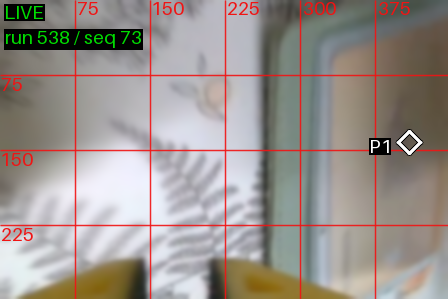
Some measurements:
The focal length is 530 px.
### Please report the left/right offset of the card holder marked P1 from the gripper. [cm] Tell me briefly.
That's 7.0 cm right.

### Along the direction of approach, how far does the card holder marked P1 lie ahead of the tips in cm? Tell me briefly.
6.6 cm ahead.

